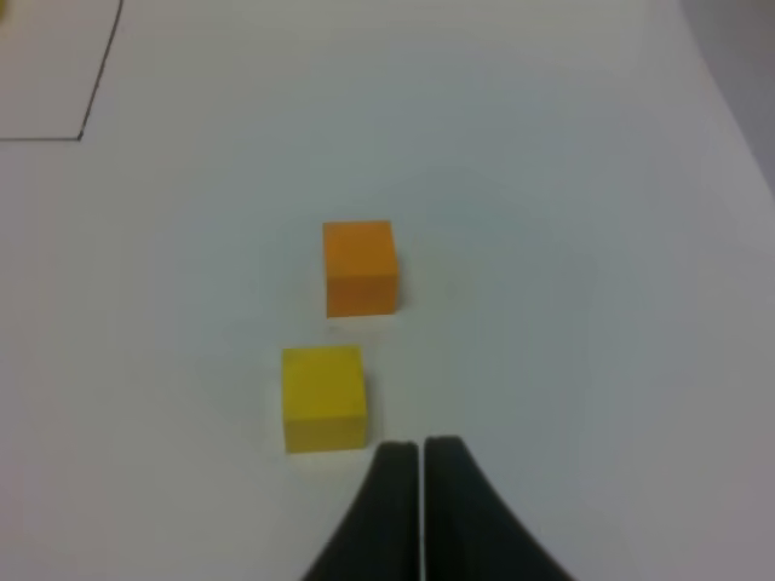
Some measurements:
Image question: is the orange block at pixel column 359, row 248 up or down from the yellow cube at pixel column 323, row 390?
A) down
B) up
B) up
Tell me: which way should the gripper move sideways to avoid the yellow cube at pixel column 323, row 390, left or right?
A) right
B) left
A) right
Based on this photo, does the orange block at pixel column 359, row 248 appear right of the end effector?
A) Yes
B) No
B) No
